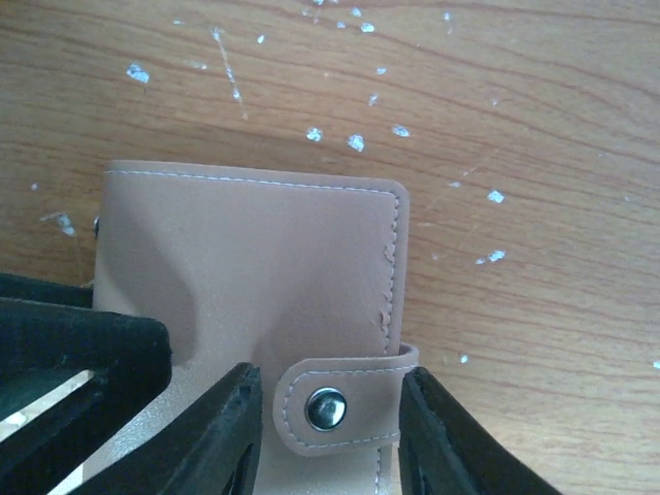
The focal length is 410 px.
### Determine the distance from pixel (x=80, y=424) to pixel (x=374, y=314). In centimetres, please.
A string stretched from pixel (x=80, y=424) to pixel (x=374, y=314) would measure 6.4 centimeters.

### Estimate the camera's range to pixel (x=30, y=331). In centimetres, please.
The range from the camera to pixel (x=30, y=331) is 6.5 centimeters.

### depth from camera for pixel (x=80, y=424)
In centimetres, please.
Pixel (x=80, y=424) is at a depth of 7.3 centimeters.

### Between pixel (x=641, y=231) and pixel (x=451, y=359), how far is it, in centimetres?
A string stretched from pixel (x=451, y=359) to pixel (x=641, y=231) would measure 7.3 centimeters.

